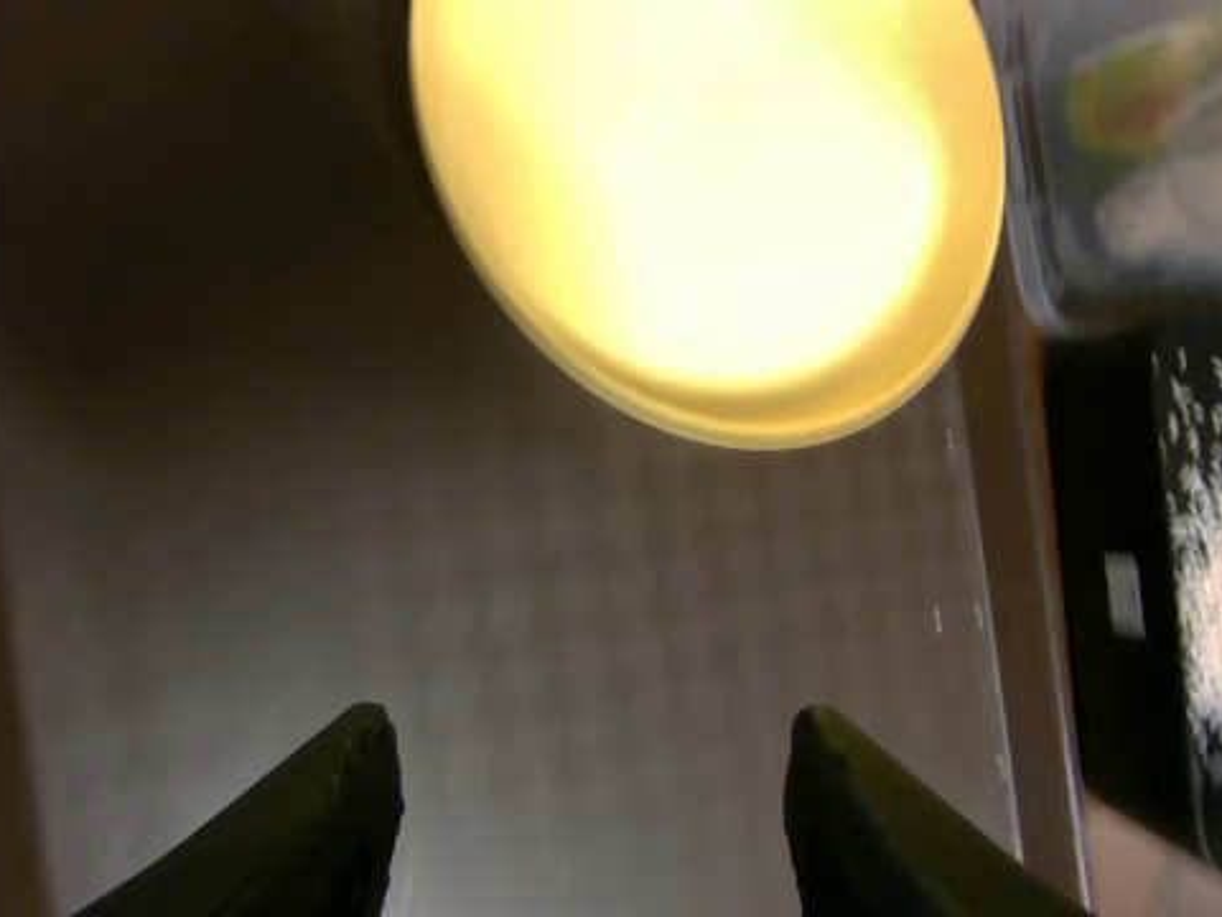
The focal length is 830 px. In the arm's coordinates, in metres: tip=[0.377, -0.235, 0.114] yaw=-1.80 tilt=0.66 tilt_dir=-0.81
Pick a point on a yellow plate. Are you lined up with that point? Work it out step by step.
Yellow plate: at (719, 161)
Spot straight below the gripper: (391, 632)
Gap right in the image ≈ 0.088 m
Gap up in the image ≈ 0.132 m
Image right, in the arm's axes = (cos(yaw), sin(yaw)) = (cos(-1.80), sin(-1.80)) = (-0.227, -0.974)
Image up, in the arm's axes = (-sin(yaw), cos(yaw)) = (0.974, -0.227)
Move = gap right * image right + gap up * image up = 0.088 * (-0.227, -0.974) + 0.132 * (0.974, -0.227) = (0.109, -0.116) m
New position = tip + move = (0.377, -0.235) + (0.109, -0.116) = (0.486, -0.351) m
Distance to move = sqrt(0.109^2 + (-0.116)^2) = 0.159 m
Lined up (within 0.02 m)? 0.159 >= 0.02, so no
